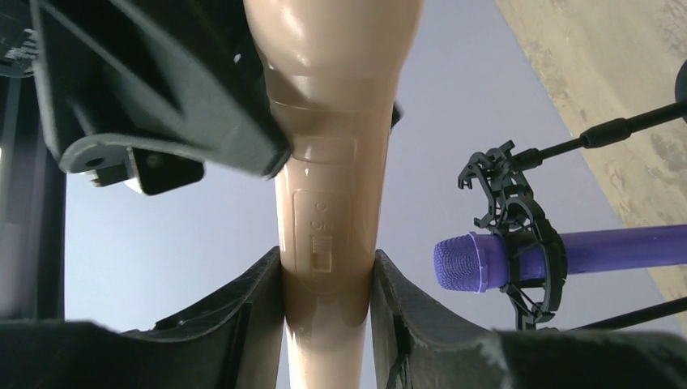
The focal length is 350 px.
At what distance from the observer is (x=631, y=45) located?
46.6 cm

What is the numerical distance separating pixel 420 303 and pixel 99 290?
0.936 m

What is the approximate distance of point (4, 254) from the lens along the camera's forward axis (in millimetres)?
1033

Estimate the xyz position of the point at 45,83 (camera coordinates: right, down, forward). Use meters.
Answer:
(-0.097, -0.036, 0.111)

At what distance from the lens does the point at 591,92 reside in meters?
0.580

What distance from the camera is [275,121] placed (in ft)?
0.272

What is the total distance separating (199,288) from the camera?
73.0 cm

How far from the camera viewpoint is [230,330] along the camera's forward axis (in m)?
0.072

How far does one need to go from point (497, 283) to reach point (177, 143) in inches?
9.88

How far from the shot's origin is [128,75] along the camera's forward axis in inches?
3.88

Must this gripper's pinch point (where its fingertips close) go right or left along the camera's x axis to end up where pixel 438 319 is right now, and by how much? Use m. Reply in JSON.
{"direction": "right", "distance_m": 0.027}

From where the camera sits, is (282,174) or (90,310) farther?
(90,310)

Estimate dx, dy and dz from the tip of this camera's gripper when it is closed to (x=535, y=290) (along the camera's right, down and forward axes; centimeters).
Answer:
(15.9, 5.2, 13.4)

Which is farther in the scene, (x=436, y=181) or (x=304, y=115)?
(x=436, y=181)

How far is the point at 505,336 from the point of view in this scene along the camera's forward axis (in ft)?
0.112

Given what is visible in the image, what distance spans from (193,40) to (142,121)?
48mm

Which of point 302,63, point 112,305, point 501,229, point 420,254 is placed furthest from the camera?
point 112,305

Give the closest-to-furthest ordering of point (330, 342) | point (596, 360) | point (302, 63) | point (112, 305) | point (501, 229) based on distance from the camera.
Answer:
1. point (596, 360)
2. point (302, 63)
3. point (330, 342)
4. point (501, 229)
5. point (112, 305)

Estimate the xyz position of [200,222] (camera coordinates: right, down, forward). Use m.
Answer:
(-0.324, 0.058, 0.767)

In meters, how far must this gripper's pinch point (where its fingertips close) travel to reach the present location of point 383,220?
0.599

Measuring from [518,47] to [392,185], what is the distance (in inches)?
16.29

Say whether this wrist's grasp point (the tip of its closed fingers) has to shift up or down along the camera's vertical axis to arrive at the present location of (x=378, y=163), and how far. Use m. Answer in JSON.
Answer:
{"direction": "up", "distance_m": 0.034}

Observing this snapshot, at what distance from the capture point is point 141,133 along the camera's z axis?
0.387ft

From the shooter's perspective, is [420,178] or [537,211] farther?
[420,178]

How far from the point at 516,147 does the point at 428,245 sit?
267 millimetres

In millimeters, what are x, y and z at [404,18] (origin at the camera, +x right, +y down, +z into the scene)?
(13, -40, 78)

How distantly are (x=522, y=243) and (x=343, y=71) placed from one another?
240mm
